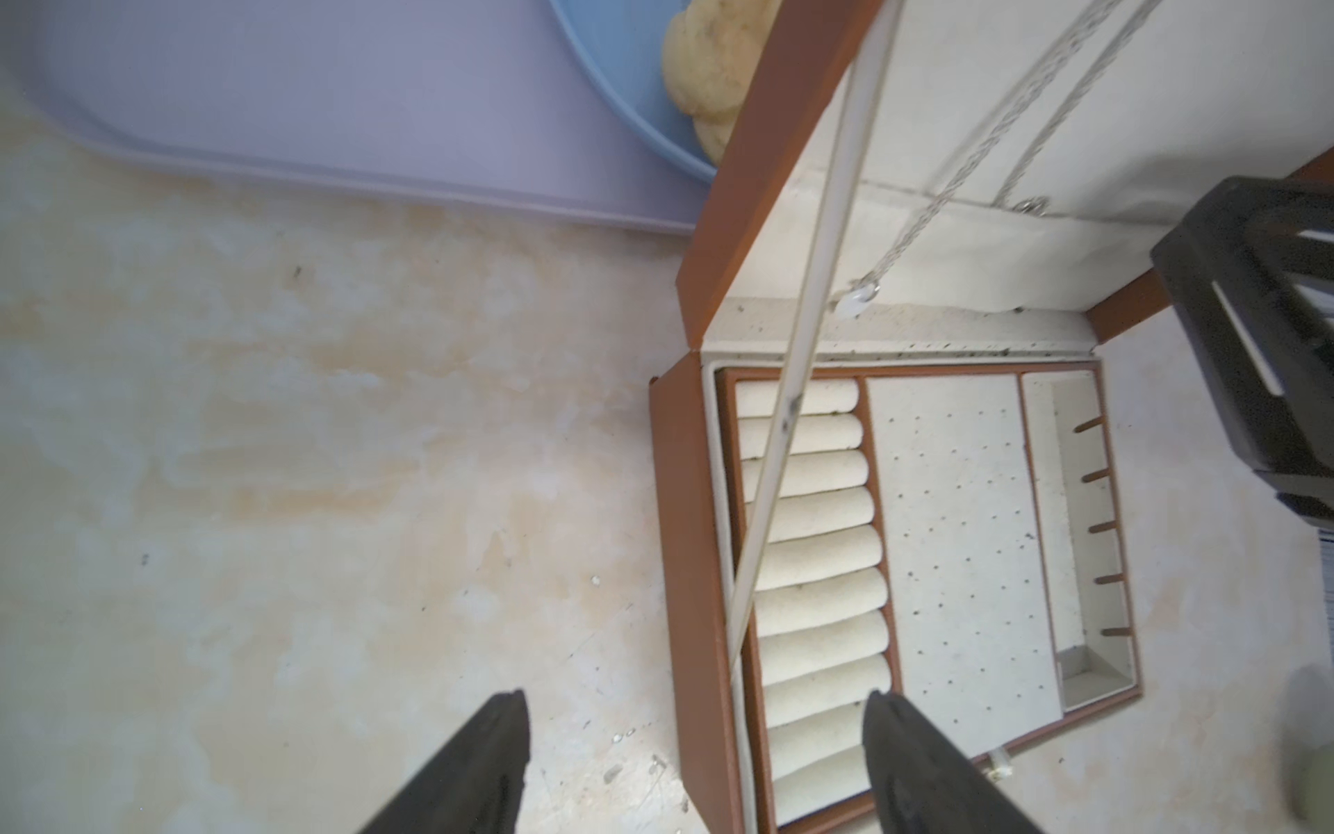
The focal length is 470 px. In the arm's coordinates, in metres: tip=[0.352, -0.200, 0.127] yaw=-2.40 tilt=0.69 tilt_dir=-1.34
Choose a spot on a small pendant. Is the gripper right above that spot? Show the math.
Small pendant: at (859, 297)
Spot straight below the gripper: (583, 598)
Offset right in the image ≈ 0.083 m
Offset up in the image ≈ 0.107 m
Image right, in the arm's axes = (cos(yaw), sin(yaw)) = (cos(-2.40), sin(-2.40)) = (-0.737, -0.675)
Image up, in the arm's axes = (-sin(yaw), cos(yaw)) = (0.675, -0.737)
Move = offset right × image right + offset up × image up = 0.083 × (-0.737, -0.675) + 0.107 × (0.675, -0.737) = (0.011, -0.135) m
New position = tip + move = (0.352, -0.200) + (0.011, -0.135) = (0.363, -0.335) m
Length of the move = √(0.011² + (-0.135)²) = 0.135 m
Lined up (within 0.02 m)? 0.135 ≥ 0.02, so no
